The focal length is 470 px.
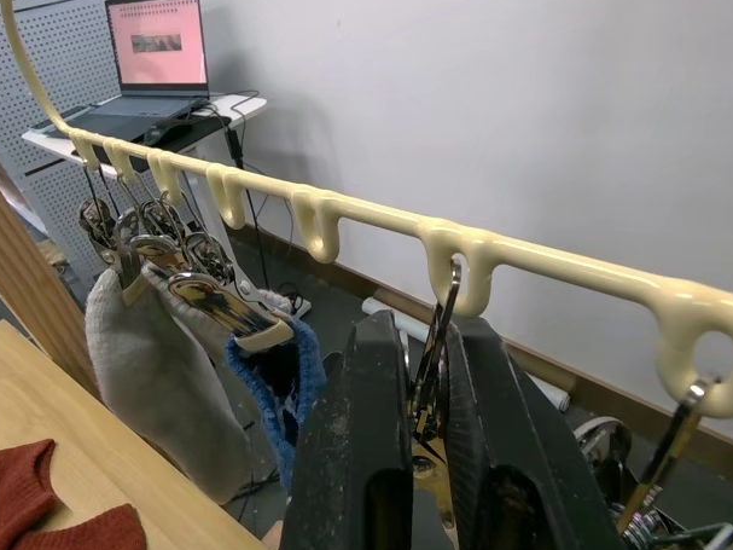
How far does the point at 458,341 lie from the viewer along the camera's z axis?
0.265 feet

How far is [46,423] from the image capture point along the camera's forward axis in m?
0.400

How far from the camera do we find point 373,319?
88 millimetres

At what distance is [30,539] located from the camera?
1.031 ft

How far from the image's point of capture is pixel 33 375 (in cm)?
44.9

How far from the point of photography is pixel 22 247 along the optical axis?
1.374 ft

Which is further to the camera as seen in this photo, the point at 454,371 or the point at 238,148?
the point at 238,148

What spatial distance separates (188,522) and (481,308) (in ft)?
1.025

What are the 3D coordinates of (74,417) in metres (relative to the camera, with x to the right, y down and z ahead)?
(-0.248, 0.121, 0.401)

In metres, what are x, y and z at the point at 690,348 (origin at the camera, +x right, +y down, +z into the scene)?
(0.048, 0.011, 0.069)

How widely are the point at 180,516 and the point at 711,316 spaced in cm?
34.9

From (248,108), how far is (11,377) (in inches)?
30.23

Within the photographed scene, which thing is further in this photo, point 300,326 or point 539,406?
point 300,326

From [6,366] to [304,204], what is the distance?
0.498 m

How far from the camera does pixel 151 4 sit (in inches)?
45.01

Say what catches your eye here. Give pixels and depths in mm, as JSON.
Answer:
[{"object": "laptop", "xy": [157, 46], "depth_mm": 1172}]

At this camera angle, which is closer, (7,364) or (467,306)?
(467,306)

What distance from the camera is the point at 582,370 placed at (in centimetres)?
103.2
